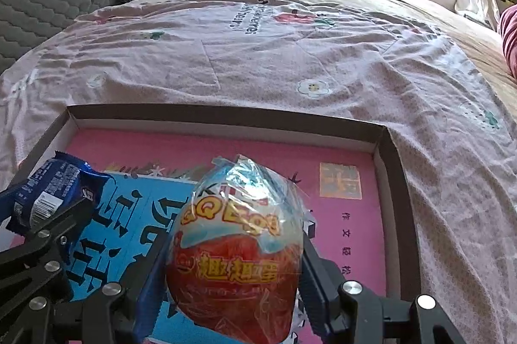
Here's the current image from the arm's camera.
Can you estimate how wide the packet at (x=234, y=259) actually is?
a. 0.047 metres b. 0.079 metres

a. 0.047 metres

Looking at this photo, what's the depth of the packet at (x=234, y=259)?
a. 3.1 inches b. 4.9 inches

a. 3.1 inches

